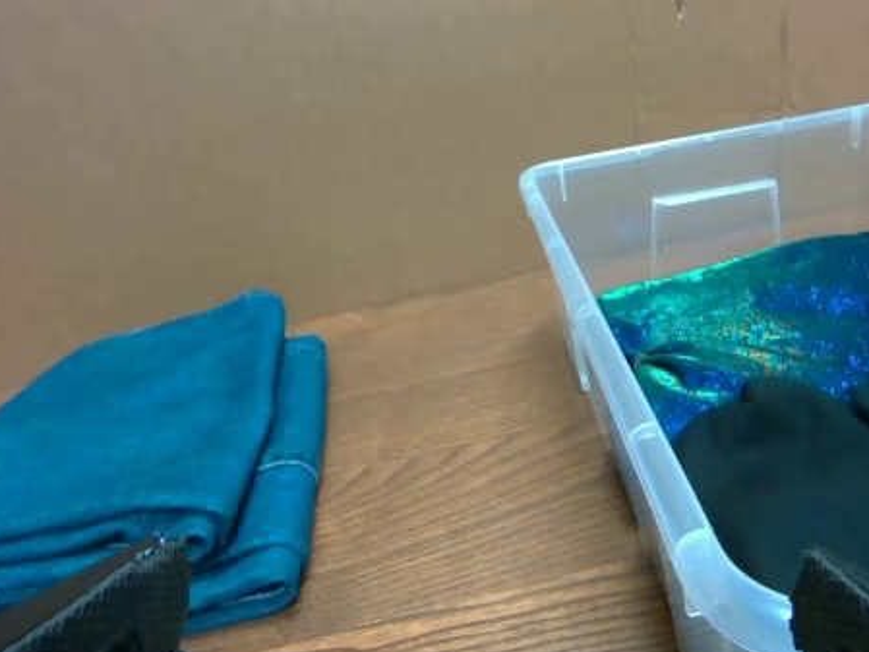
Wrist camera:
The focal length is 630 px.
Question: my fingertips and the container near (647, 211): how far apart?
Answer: approx 41 cm

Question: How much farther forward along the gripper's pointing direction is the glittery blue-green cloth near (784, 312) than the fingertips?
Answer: Estimated 27 cm.

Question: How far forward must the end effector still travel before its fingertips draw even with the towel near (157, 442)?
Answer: Looks like 24 cm.

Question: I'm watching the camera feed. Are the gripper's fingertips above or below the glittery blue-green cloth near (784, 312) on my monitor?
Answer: In the image, the gripper's fingertips are below the glittery blue-green cloth near (784, 312).

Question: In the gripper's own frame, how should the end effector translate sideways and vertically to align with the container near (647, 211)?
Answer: To center the container near (647, 211) on the tool axis, the gripper moves 12 cm to the right and 4 cm down.

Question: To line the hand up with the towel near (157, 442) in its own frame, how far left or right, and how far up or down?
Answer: In the gripper's own frame, pointing the fingers straight at the towel near (157, 442) calls for a shift of 20 cm to the left and 14 cm down.

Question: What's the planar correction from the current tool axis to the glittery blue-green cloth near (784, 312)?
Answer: It's 18 cm to the right and 7 cm down.

